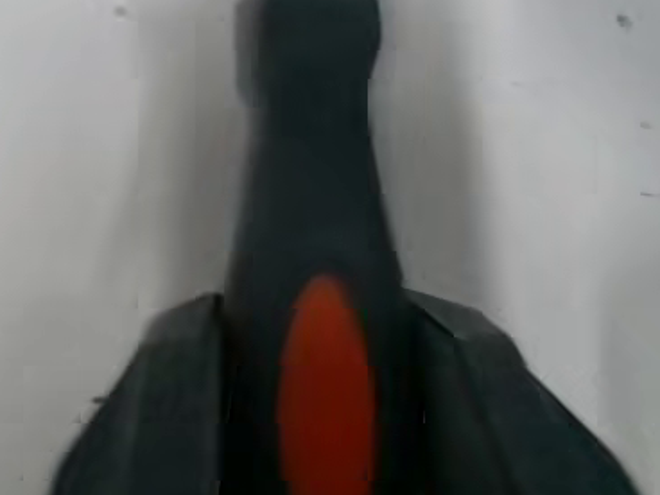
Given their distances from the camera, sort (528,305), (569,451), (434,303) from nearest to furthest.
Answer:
(569,451) < (434,303) < (528,305)

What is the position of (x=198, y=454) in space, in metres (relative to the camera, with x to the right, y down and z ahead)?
(-0.012, 0.018, 0.061)

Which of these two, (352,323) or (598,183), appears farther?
(598,183)

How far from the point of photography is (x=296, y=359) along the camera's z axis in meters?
0.079

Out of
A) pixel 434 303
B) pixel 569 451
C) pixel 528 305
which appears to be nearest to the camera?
pixel 569 451

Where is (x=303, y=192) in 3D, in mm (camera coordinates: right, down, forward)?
(-3, -7, 88)

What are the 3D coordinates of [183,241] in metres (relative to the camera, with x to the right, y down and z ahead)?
(-0.021, -0.001, 0.101)

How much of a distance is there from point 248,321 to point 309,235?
13 millimetres

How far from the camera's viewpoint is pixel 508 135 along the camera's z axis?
4.54 inches

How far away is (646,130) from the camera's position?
0.392 ft

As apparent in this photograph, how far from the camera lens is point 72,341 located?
0.095 meters

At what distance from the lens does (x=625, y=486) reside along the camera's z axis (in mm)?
65

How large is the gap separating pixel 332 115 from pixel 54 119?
4.3 centimetres

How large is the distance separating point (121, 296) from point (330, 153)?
0.117ft

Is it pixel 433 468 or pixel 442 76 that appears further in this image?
pixel 442 76

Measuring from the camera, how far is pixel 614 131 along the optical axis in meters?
0.119

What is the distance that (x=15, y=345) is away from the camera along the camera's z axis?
93mm

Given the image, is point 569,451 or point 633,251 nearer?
point 569,451

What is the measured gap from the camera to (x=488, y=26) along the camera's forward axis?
0.120 meters

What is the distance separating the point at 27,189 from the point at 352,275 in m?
0.051

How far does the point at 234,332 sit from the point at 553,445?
0.036 meters

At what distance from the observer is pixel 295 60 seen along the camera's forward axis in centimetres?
9.5

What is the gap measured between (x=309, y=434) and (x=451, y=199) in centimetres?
4.8
